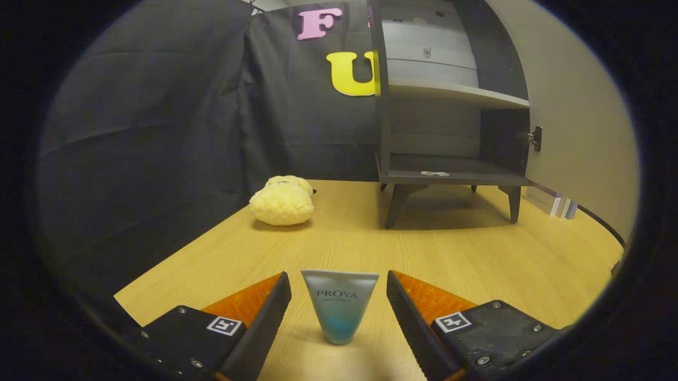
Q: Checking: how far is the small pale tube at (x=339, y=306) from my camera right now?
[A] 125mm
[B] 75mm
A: A
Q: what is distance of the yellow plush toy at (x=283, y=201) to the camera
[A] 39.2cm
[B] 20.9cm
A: A
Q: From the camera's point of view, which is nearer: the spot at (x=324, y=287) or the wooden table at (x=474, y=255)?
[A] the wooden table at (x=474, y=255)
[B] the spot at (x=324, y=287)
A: B
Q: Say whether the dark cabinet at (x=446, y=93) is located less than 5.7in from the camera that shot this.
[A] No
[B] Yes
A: A
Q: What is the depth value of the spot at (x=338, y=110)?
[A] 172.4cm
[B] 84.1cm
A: B
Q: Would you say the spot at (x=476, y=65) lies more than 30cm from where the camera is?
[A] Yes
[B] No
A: A
